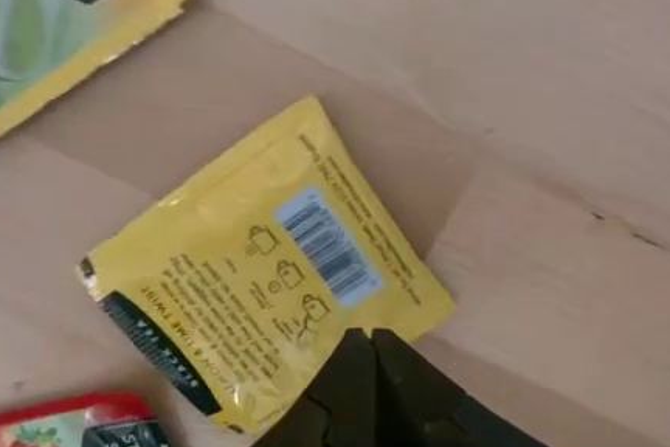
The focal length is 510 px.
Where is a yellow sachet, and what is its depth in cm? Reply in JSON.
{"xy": [264, 261], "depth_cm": 12.4}
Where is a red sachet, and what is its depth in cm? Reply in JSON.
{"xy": [95, 426], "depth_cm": 14.5}
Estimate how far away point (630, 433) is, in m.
0.13
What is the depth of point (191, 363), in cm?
13.4
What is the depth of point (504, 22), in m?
0.10
